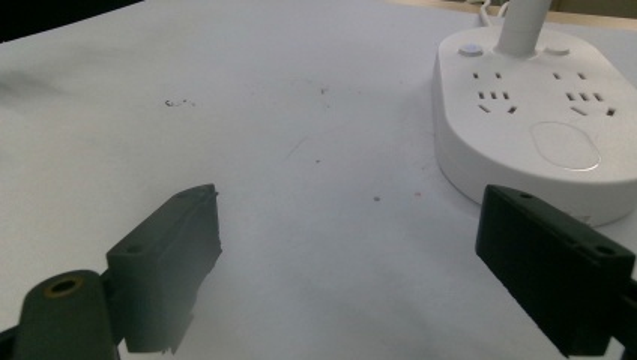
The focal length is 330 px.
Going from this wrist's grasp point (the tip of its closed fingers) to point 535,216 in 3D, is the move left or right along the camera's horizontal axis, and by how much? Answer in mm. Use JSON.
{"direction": "right", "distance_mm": 42}

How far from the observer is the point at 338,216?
0.167 meters

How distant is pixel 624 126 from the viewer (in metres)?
0.152

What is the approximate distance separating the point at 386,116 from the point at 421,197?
0.079m

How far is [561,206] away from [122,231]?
0.694 feet

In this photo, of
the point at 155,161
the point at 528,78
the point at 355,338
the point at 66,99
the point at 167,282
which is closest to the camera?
the point at 167,282

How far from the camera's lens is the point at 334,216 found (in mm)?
167

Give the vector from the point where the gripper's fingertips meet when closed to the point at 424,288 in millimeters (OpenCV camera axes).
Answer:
(35, 39, 22)

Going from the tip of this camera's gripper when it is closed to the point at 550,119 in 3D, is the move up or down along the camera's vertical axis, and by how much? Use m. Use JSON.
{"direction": "up", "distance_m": 0.036}

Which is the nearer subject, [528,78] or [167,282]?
[167,282]

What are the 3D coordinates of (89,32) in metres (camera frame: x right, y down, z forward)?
(-0.315, -0.203, 0.446)

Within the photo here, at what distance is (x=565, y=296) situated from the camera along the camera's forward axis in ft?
0.219

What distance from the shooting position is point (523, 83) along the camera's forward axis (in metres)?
0.187

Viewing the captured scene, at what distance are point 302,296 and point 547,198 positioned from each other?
0.112 metres

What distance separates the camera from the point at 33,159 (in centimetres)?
23.0

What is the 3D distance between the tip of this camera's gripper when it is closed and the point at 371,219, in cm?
5.6

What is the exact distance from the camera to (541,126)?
0.157 m

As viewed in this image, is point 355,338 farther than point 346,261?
No

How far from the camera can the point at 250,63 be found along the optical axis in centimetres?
31.7

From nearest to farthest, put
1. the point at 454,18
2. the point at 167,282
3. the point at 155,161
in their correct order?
the point at 167,282, the point at 155,161, the point at 454,18

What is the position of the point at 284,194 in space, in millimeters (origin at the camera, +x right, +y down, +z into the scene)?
(-19, 8, 183)

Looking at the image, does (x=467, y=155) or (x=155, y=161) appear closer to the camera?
(x=467, y=155)

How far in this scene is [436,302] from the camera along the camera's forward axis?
0.130 metres

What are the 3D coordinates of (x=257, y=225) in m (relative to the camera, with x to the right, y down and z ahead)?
(-0.031, 0.024, 0.167)

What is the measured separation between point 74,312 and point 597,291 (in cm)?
9.3

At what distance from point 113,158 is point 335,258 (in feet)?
0.567

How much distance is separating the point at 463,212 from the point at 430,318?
5.9 centimetres
